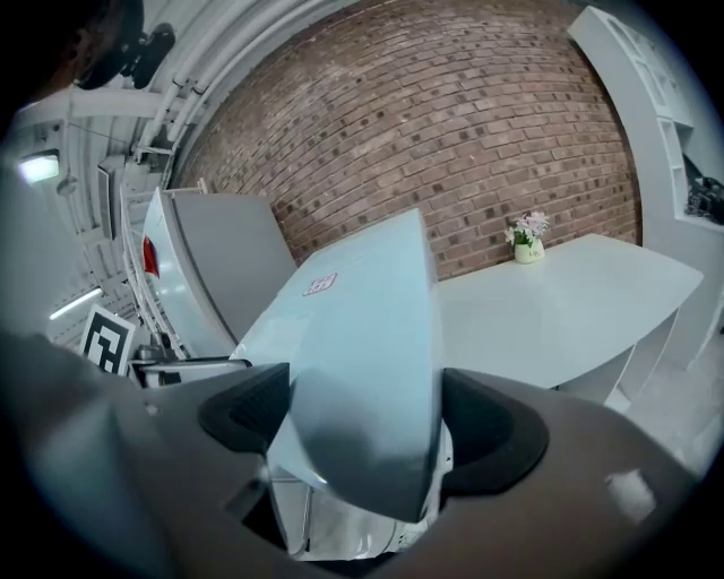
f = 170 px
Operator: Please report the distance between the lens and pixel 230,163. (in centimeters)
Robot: It's roughly 80.9 cm from the lens.
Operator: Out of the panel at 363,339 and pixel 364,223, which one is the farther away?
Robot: I'd go with pixel 364,223.
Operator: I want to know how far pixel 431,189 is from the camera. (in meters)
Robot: The depth is 0.629 m.
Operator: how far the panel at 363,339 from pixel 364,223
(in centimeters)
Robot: Roughly 73.8 cm in a straight line.
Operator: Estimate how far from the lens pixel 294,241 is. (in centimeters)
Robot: Roughly 89.2 cm from the viewpoint.
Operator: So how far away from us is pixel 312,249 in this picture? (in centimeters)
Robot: 88.0 cm, roughly.
